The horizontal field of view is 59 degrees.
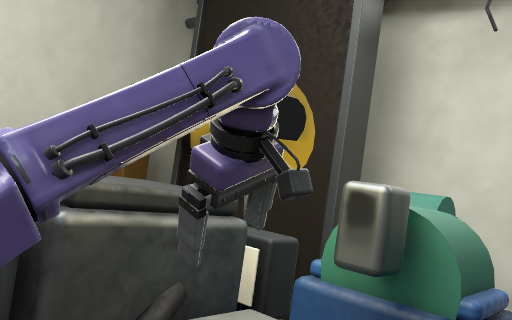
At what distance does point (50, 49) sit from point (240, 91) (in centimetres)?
360.7

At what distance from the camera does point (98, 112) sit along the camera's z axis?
315mm

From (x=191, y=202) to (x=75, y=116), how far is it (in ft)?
0.568

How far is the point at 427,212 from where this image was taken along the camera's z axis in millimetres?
1145

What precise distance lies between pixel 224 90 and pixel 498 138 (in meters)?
2.861

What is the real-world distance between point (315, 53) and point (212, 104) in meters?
2.852

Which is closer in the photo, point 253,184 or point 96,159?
point 96,159

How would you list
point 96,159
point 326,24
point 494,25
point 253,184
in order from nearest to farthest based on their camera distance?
point 96,159
point 253,184
point 494,25
point 326,24

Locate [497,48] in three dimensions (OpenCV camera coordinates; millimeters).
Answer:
(1519, -701, 2857)

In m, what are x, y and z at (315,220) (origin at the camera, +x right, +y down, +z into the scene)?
(0.381, 0.388, 2.913)

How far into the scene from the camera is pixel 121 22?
3958mm

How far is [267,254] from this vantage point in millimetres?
1420

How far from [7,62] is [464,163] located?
3239mm

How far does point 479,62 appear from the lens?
9.568ft

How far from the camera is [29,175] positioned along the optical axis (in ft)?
0.923

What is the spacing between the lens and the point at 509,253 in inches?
104.97

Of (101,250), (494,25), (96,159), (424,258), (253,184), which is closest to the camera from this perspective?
(96,159)

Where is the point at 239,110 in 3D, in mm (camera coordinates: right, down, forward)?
(-16, -47, 427)

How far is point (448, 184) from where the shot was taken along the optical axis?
2941mm

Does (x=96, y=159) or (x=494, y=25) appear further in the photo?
(x=494, y=25)

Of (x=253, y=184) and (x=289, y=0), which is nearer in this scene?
(x=253, y=184)

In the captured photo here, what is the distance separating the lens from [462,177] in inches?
113.83

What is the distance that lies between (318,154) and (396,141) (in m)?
0.641
